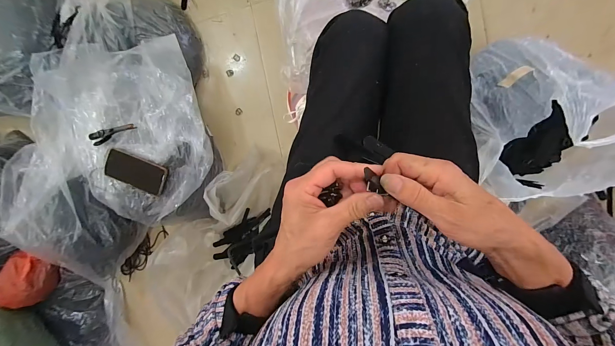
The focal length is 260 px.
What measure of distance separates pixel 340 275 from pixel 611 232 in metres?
0.73

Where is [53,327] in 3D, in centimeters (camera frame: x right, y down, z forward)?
(-83.3, 50.5, 86.3)

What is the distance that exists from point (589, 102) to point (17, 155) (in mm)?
1314

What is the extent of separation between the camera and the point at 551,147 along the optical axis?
564mm

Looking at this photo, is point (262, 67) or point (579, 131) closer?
point (579, 131)

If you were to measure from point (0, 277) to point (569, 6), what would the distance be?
1.74 meters

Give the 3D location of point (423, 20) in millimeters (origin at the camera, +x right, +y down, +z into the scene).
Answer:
(139, -183, 316)

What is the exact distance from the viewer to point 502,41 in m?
0.55

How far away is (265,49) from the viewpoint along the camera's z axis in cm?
79.3

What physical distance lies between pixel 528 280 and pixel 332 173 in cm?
18.5

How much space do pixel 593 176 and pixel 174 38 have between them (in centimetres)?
96.4

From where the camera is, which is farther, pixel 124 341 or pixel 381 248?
pixel 124 341

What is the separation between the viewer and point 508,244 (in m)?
0.20

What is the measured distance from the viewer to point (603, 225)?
1.945 feet

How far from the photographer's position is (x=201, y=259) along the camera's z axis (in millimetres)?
794

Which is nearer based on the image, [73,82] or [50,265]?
[73,82]

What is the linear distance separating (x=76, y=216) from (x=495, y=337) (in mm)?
931

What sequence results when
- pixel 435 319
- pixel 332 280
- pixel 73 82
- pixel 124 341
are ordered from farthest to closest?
pixel 124 341, pixel 73 82, pixel 332 280, pixel 435 319

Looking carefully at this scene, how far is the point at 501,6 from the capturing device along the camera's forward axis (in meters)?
0.67

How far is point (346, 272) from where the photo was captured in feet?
0.80

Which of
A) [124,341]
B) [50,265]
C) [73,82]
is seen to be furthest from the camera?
[124,341]

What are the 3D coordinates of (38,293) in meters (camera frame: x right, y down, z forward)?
(-0.848, 0.378, 0.827)

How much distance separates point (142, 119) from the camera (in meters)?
0.65
